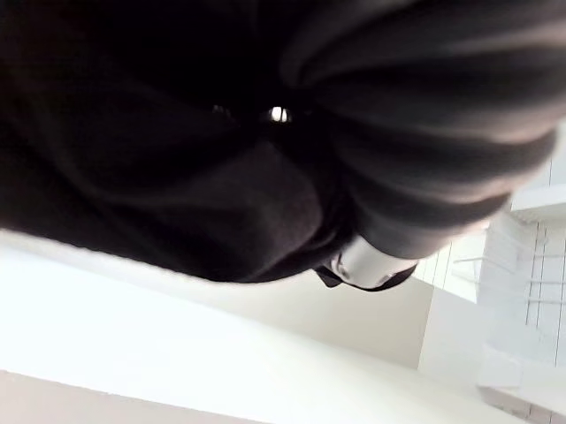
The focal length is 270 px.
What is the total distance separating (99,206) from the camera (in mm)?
61

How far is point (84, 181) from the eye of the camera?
58 millimetres

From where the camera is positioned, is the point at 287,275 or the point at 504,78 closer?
the point at 504,78

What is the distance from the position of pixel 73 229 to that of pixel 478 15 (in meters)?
0.085

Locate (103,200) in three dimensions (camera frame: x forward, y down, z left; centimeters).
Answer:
(6.1, -0.5, 4.2)

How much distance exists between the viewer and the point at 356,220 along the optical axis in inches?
3.16

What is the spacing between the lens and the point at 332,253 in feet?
0.299

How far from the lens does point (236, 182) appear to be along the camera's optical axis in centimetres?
6.7

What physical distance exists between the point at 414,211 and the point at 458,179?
0.044 feet

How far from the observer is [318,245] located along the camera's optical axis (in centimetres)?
8.6

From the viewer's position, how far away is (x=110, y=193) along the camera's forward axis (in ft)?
0.198

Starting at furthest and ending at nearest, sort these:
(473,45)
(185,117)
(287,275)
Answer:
(287,275)
(185,117)
(473,45)

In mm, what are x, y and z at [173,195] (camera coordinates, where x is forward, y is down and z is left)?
(64, -6, 28)

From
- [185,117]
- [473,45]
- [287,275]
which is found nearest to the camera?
[473,45]

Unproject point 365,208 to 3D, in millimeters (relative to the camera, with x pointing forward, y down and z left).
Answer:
(71, -3, -20)

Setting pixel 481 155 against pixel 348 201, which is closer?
pixel 481 155

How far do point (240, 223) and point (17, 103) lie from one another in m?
0.047

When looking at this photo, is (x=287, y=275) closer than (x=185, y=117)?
No

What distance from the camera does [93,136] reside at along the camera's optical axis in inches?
2.18

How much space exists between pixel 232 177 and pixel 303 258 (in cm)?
3.4

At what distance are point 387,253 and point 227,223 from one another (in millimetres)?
52

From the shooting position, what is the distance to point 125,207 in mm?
63

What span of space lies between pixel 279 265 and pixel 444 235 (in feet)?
0.150
